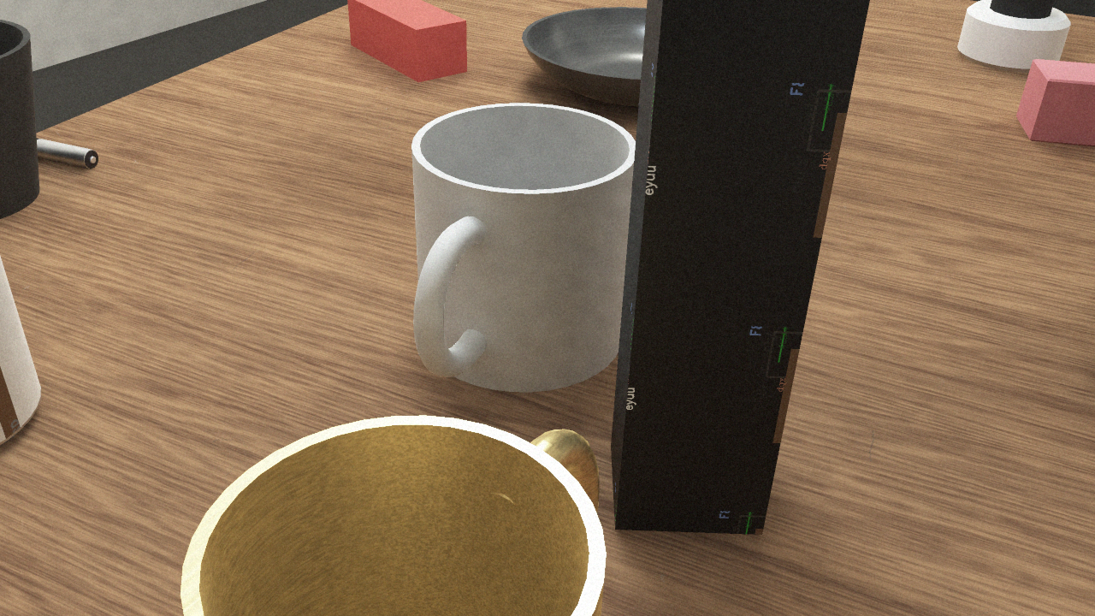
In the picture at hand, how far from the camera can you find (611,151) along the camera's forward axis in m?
0.385

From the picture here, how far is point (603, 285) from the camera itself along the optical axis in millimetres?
363

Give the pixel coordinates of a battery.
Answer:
(67, 154)

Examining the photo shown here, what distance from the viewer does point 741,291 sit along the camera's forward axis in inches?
10.43

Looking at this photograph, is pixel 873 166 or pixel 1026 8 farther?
pixel 1026 8

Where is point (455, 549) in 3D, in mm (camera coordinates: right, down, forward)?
(-21, 55, 224)

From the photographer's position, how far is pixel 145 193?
50.3 centimetres

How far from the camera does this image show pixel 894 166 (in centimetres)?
55.9

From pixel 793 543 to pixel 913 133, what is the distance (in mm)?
371

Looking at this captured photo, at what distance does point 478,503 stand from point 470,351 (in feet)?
0.469

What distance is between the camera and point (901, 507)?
12.85 inches

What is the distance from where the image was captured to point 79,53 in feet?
9.808

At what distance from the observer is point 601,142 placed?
389 millimetres

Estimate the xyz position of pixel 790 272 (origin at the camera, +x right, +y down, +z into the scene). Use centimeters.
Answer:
(6.4, -0.9, 26.1)

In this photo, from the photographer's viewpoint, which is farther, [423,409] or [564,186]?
[564,186]

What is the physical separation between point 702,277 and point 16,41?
389 millimetres

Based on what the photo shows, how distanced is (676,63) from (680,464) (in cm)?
12.4
